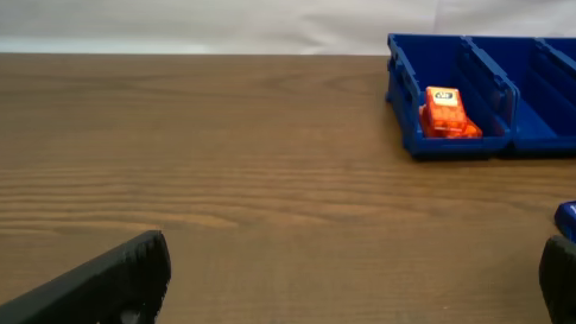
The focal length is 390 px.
left or right to line up w/ the blue three-compartment tray at (564, 96)?
Right, no doubt.
What distance along the pointing axis separates the jaws from the blue three-compartment tray at (564, 96) (mm)?
Roughly 345mm.
